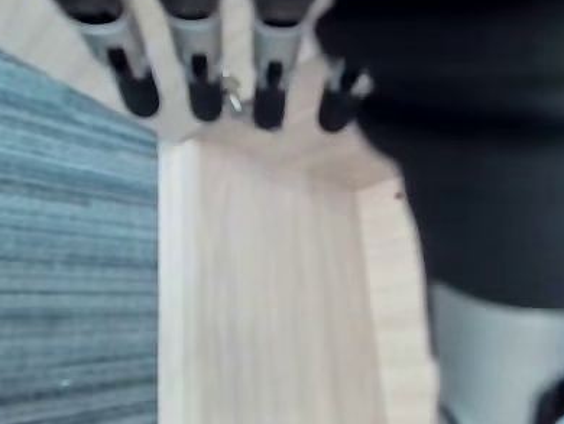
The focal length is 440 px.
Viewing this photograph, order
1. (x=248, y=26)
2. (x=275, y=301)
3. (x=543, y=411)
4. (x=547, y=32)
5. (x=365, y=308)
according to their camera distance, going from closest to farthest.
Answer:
(x=547, y=32) < (x=543, y=411) < (x=248, y=26) < (x=275, y=301) < (x=365, y=308)

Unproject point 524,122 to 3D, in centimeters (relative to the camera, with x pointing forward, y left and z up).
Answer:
(5.1, -2.7, 1.0)

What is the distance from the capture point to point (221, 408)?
0.471 meters

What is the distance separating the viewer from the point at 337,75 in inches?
3.94

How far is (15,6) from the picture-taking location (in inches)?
13.34

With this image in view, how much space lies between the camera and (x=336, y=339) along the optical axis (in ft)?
2.018

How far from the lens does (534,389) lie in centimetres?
7.4

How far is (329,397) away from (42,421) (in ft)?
1.108

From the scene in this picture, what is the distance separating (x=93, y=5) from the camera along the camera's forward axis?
0.275 ft

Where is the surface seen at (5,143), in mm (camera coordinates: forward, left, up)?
(423, 275, 68)

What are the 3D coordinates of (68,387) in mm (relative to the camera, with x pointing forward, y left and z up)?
(420, 207, -168)

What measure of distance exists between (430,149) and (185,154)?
0.482m

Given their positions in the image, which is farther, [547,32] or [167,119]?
[167,119]

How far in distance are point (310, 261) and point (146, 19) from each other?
380mm

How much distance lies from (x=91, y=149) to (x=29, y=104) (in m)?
0.075

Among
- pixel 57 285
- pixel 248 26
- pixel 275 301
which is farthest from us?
pixel 275 301

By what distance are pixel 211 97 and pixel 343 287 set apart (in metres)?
0.550

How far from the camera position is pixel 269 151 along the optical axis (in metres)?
0.553

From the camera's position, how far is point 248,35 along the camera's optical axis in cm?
35.0

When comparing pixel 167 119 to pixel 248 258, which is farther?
pixel 248 258

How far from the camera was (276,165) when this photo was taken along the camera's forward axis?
1.977 feet

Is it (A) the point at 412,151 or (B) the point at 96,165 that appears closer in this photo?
(A) the point at 412,151

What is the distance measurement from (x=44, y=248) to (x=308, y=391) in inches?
13.94
